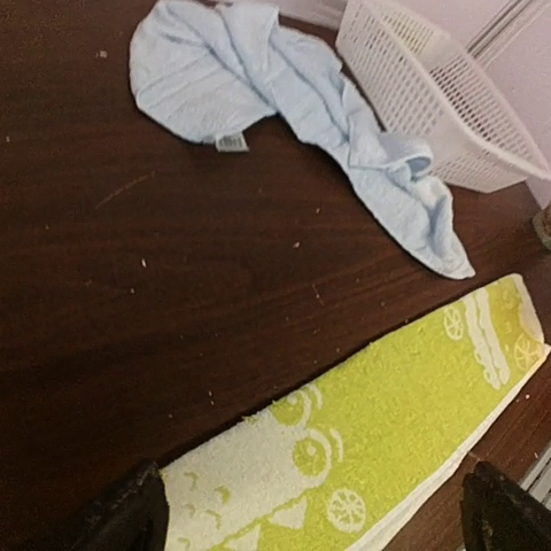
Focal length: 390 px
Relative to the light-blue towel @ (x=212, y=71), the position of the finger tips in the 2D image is lower.
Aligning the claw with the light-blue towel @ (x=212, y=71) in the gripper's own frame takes 10.5 centimeters left and 14.5 centimeters up.
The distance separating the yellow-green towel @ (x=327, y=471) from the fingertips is 15.0 centimeters.
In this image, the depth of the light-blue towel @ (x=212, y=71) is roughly 34.7 centimeters.
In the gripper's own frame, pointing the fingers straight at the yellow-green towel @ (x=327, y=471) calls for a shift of 0.9 centimeters right and 11.5 centimeters down.
